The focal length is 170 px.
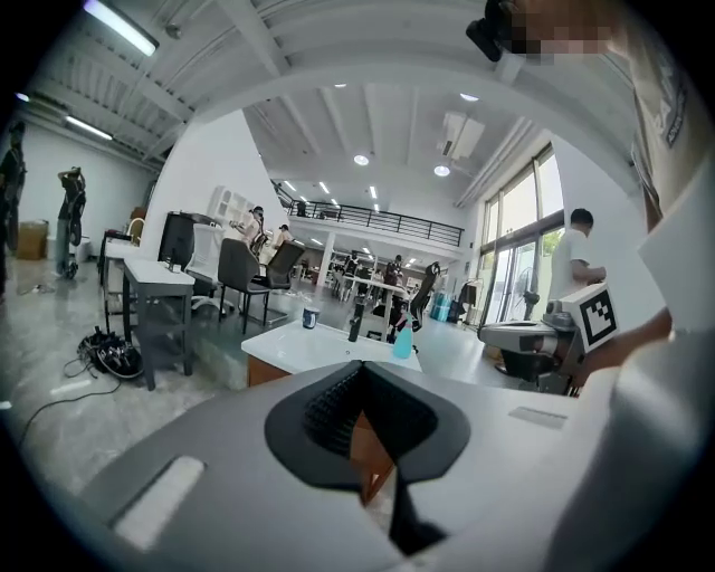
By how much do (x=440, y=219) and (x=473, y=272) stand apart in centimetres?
254.1

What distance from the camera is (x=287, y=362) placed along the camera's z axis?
0.453m

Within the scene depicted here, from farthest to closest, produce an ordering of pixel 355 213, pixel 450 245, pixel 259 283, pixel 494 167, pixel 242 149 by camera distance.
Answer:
pixel 355 213 → pixel 450 245 → pixel 494 167 → pixel 242 149 → pixel 259 283

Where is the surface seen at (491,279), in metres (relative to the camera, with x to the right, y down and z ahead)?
(3.545, -0.098, 3.906)

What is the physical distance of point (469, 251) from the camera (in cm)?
510.6

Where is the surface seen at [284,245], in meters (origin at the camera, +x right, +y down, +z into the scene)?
(-0.795, -0.404, 1.669)

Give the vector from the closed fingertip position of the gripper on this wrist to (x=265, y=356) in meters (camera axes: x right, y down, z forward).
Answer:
(-0.296, 0.171, 0.342)

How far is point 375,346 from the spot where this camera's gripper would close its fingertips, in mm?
687

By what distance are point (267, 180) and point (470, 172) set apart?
6.074 metres

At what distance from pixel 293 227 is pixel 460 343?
7.223 metres

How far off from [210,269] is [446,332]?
423.2 cm

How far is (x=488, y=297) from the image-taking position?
3884mm

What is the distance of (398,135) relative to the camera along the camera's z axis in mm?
4545

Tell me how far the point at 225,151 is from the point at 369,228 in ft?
16.559

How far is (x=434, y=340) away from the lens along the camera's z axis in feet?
8.877

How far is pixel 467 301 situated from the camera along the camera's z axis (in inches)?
180.35

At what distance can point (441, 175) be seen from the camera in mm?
5056

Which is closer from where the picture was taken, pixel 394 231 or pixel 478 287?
pixel 478 287

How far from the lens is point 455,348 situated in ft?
8.085

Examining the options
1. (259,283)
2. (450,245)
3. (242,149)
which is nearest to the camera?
(259,283)

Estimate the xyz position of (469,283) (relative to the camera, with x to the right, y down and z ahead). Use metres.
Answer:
(3.330, -0.009, 4.602)

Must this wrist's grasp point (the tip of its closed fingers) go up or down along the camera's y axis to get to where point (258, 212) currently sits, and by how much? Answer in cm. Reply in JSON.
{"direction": "up", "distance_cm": 129.0}

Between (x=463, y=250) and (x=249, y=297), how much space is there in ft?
21.583

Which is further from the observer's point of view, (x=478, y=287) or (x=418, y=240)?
(x=418, y=240)

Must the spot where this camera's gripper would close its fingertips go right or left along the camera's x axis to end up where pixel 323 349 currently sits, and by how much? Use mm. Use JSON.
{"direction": "left", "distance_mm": 146}

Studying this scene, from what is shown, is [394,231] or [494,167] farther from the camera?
[394,231]

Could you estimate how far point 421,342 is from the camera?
8.089 feet
